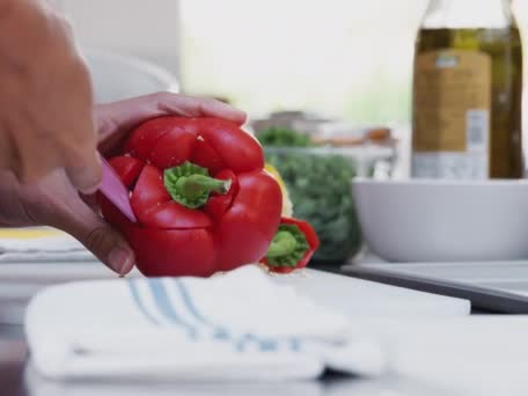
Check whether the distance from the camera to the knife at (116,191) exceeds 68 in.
No

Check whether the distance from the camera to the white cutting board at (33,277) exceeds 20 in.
Yes

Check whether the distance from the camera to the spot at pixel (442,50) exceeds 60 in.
No

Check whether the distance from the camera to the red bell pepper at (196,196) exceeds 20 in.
Yes

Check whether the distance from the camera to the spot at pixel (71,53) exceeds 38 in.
No

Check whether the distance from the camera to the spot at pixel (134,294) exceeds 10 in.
Yes

